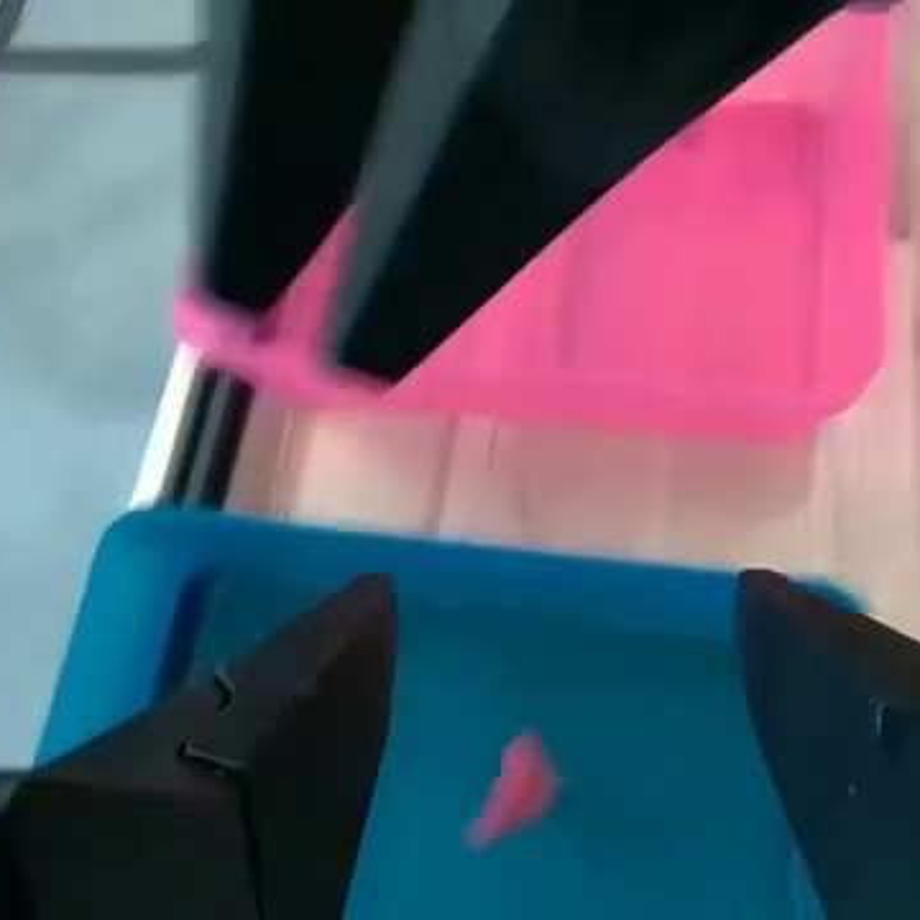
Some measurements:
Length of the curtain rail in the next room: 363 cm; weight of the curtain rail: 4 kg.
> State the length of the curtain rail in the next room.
The curtain rail in the next room is 363 cm long.
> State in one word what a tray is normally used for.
Holding
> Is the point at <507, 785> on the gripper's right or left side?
left
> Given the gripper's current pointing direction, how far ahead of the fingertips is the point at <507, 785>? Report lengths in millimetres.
145
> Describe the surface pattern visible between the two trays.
It is a pale, wood-like surface with faint lines running across it.
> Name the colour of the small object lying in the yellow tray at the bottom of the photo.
The tray is blue; the object is pinkish-red.
